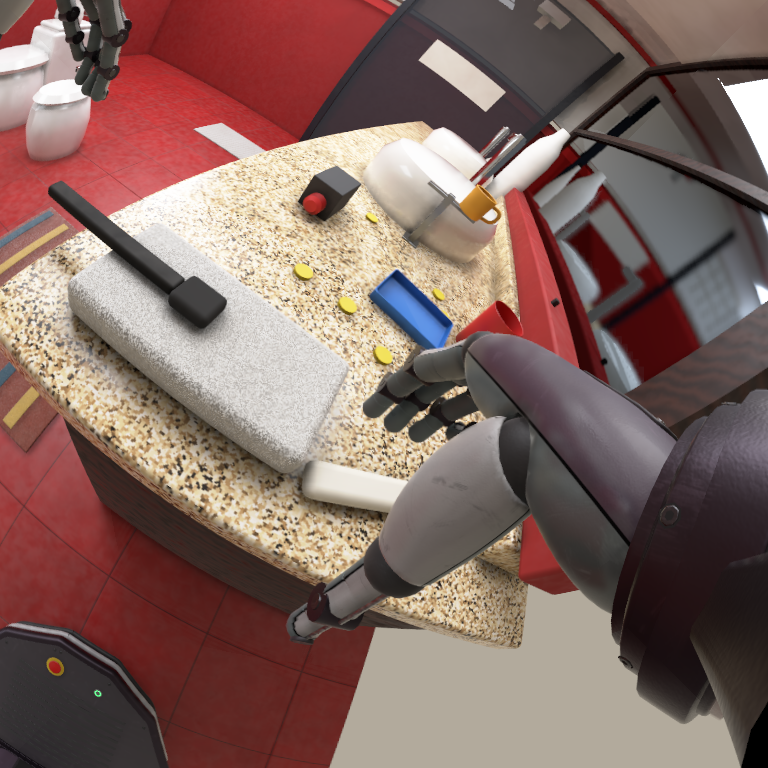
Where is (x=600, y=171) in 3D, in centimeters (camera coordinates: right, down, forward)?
(109.8, -107.8, 137.9)

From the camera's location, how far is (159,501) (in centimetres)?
49.1

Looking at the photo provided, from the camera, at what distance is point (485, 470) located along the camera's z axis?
7.9 cm

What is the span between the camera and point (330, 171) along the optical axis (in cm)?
71.7

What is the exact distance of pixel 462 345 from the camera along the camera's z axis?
0.138m

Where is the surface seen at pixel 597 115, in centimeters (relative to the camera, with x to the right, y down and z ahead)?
(168.0, -211.3, 193.2)

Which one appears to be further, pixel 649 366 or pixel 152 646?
pixel 152 646

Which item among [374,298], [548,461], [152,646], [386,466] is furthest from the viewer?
[152,646]

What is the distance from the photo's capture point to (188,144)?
1923 mm

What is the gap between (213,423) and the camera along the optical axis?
1.218ft

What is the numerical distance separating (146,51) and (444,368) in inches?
201.05

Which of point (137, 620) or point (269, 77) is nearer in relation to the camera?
point (137, 620)

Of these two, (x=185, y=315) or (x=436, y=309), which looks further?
(x=436, y=309)

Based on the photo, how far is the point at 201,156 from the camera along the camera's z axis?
6.376 feet

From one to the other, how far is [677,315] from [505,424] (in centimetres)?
84.4

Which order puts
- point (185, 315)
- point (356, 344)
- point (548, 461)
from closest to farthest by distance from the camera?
point (548, 461) → point (185, 315) → point (356, 344)

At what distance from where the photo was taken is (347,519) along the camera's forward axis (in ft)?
1.430

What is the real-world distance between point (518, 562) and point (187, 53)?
481.0cm

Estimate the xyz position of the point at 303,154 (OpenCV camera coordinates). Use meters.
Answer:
(-0.228, -0.650, 0.864)

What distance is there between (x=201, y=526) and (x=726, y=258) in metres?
1.209

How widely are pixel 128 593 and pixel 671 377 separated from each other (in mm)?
1503

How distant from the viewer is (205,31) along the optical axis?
2.097 metres

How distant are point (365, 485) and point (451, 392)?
1.063ft
